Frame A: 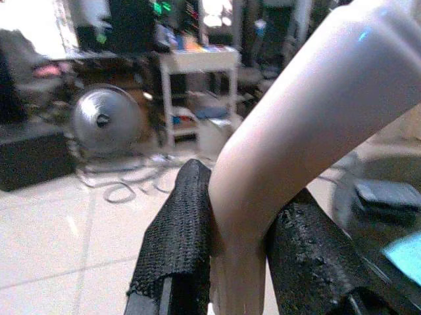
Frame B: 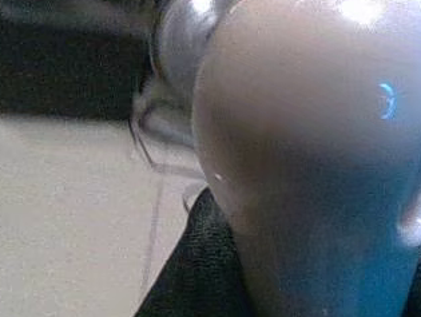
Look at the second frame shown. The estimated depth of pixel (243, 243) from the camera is 6.0 cm.
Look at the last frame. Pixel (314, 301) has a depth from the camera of 5.8 cm.
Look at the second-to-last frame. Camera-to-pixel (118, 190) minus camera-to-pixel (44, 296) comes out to 52.2 cm.
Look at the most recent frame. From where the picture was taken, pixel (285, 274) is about 5.8 cm away.
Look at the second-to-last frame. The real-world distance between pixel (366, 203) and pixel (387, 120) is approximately 70.1 cm.
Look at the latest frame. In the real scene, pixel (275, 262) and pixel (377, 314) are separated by 1.4 cm, point to point.
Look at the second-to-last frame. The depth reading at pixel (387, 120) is 6.5 cm.
